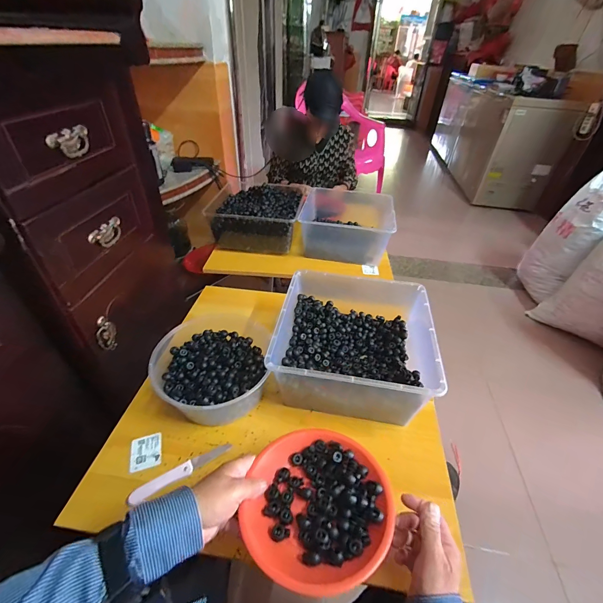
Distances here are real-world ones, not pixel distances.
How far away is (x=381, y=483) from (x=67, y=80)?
76.6 cm

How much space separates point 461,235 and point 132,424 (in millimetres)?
2713

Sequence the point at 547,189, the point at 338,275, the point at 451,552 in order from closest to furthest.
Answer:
the point at 451,552, the point at 338,275, the point at 547,189

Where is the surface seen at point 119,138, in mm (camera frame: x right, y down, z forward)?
(-365, -329, 631)

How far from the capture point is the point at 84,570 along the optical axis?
1.027 feet

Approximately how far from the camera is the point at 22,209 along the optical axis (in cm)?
47.0

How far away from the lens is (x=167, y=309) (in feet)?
2.902

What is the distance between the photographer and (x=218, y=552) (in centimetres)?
46.1

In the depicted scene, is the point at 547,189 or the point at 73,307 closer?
the point at 73,307

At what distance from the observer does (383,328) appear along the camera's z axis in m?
0.757

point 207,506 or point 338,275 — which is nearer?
point 207,506

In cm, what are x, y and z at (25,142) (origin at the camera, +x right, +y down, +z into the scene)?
(-40.0, -23.2, 45.6)

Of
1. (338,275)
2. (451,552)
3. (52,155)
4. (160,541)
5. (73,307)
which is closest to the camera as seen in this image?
(160,541)

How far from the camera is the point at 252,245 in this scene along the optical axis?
1035 millimetres

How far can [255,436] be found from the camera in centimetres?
58.4

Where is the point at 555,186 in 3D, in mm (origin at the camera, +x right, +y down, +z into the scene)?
(1757, -801, 2147)

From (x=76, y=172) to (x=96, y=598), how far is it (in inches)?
23.30

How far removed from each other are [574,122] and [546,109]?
17.6cm

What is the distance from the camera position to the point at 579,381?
126.8 cm

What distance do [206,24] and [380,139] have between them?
1.304 m

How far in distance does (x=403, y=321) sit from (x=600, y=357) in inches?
41.56

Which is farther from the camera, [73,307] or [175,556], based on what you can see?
[73,307]

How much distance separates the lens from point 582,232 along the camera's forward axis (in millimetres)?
1312
